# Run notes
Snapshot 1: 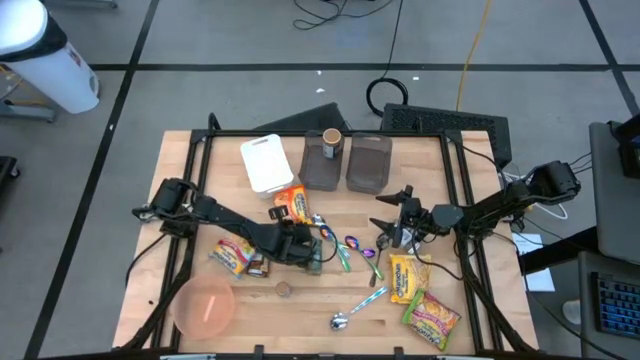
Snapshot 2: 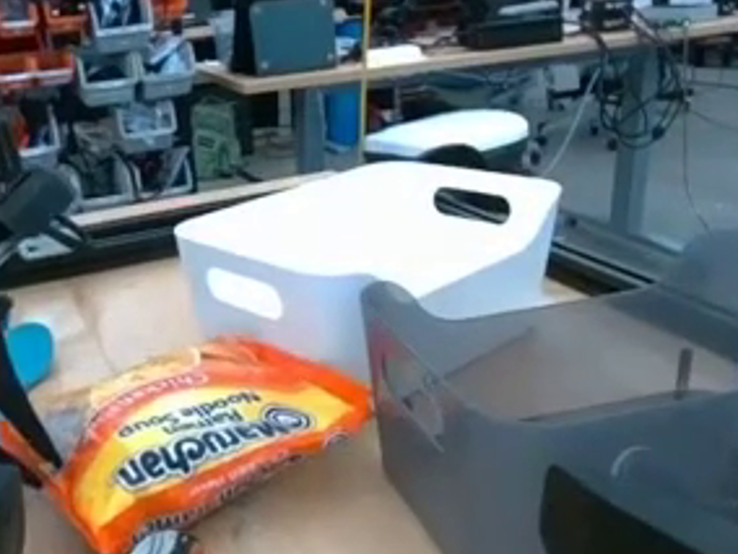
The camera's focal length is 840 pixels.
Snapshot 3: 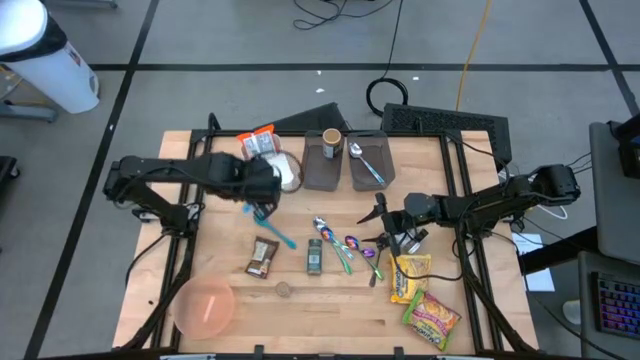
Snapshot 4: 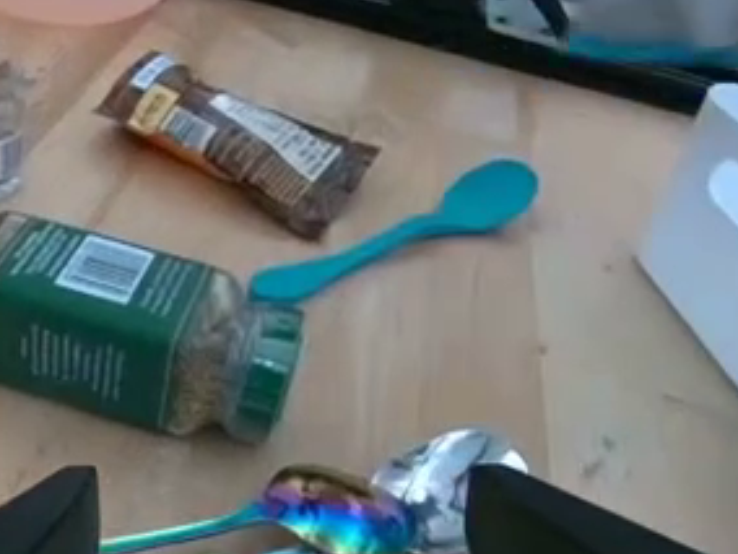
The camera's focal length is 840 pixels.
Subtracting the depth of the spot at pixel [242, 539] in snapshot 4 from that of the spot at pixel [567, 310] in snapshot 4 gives fifteen centimetres.
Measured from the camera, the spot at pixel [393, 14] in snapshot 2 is two hundred sixty-four centimetres away.
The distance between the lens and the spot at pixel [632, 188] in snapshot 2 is three hundred twenty-five centimetres.
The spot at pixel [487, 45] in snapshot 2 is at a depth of two hundred fifty-four centimetres.
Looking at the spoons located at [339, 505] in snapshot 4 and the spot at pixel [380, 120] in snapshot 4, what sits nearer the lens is the spoons located at [339, 505] in snapshot 4.
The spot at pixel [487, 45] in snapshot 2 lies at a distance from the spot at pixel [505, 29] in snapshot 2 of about six centimetres.
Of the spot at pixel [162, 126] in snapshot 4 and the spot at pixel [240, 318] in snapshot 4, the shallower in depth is the spot at pixel [240, 318] in snapshot 4.
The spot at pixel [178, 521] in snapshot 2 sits thirty-two centimetres from the camera.
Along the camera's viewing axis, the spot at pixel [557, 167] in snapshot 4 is fifty centimetres out.
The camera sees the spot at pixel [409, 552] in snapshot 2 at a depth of thirty-three centimetres.
